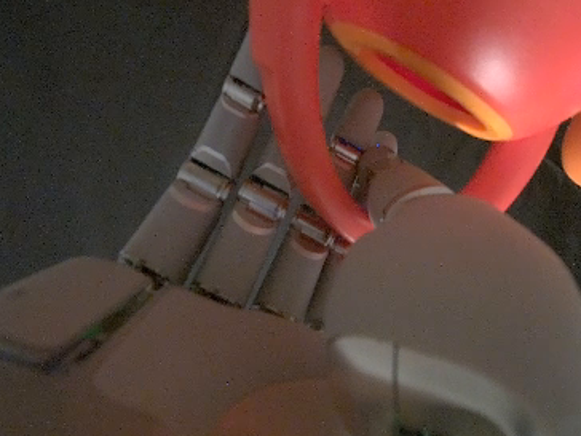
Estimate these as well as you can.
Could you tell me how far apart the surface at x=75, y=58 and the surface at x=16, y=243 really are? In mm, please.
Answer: 285 mm.
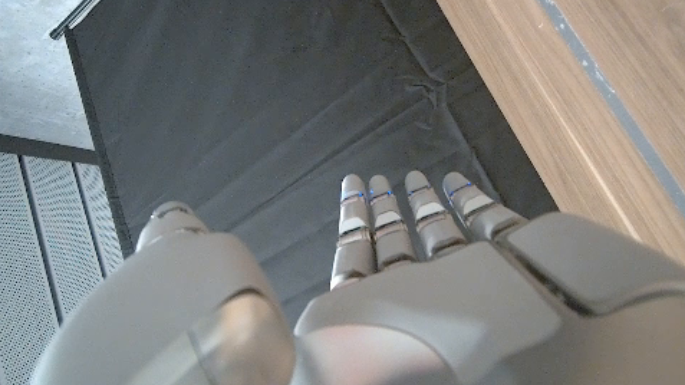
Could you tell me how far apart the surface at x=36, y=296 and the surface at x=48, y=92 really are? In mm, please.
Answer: 669 mm.
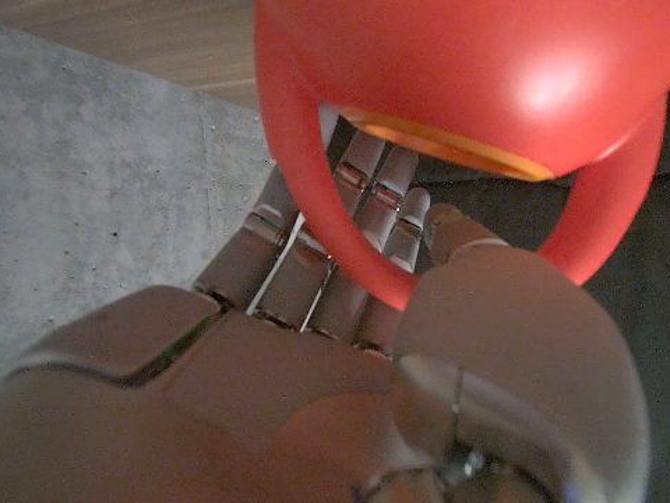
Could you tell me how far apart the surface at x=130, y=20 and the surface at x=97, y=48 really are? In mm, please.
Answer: 75 mm.
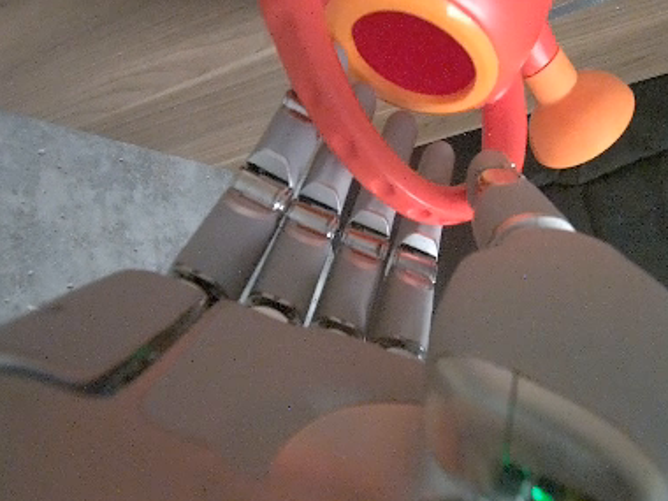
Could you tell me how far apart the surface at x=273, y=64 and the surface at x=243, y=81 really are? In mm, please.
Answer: 31 mm.
